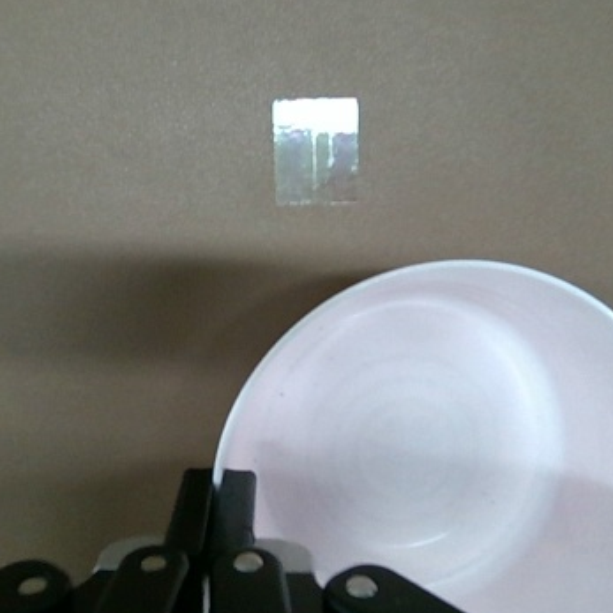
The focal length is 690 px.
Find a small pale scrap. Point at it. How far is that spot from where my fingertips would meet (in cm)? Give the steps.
Where the fingertips would meet: pixel (216, 510), depth ≈ 16.4 cm
Small pale scrap: pixel (315, 129), depth ≈ 19.5 cm
Ahead = object depth - fingertip depth = 19.5 - 16.4 = 3.1 cm
Right of the fingertips ≈ 2.6 cm
Down from the fingertips ≈ -9.7 cm
Straight-line distance = √(ahead² + right² + down²) = √(3.1² + 2.6² + (-9.7)²) = 10.5 cm
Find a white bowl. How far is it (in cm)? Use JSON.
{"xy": [463, 428], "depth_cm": 20.0}
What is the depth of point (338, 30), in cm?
19.3
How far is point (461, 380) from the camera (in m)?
0.198
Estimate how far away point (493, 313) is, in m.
0.187
